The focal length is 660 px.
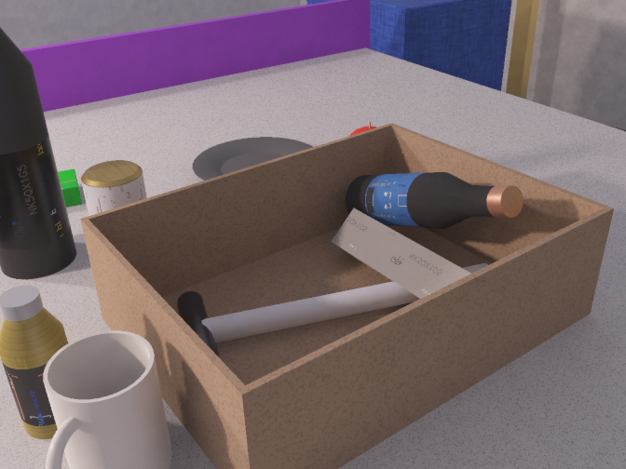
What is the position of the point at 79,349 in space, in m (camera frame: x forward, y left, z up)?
(0.495, 0.178, -0.088)

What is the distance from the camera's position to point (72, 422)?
438 millimetres

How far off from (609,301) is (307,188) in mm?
347

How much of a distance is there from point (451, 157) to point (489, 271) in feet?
0.834

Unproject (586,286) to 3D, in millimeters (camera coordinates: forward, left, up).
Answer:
(643, -264, -50)

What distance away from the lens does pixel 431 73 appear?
4.662 feet

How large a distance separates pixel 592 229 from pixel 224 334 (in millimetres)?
355

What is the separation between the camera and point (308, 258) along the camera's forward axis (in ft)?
2.534

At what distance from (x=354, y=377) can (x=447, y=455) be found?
0.367 feet

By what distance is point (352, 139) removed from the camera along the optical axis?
2.582ft

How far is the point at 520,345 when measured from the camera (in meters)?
0.609

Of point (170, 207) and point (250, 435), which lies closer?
point (250, 435)

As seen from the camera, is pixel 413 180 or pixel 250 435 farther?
pixel 413 180

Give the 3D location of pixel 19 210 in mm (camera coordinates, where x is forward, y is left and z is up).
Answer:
(710, 322, 26)

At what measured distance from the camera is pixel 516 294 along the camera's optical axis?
0.568 meters

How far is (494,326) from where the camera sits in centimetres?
56.6

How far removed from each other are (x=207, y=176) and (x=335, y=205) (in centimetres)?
23.9

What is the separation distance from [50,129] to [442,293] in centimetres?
92.7

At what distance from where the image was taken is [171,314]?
0.486 metres

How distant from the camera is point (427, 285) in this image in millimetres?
655
